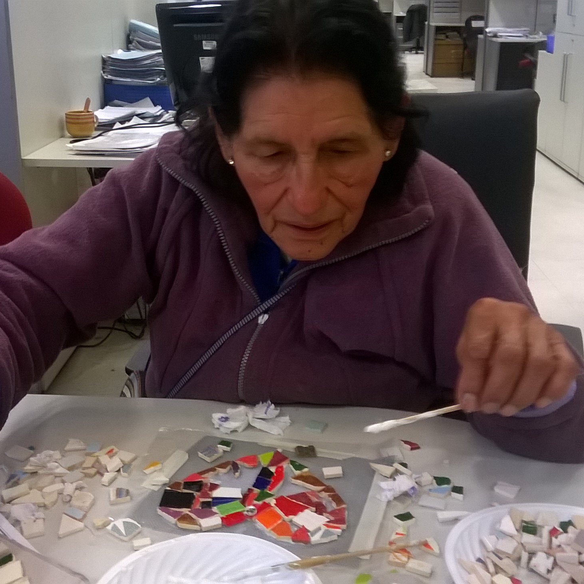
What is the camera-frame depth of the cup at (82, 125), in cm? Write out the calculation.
Edges: (65, 122), (95, 122)
Real size parallel to the image plane ≈ 10.5 cm
Apparent size = 95 - 65 = 30 px
Focal length ≈ 850 px
Depth = focal length × real size / apparent size = 850 × 10.5 / 30 = 297.5 cm
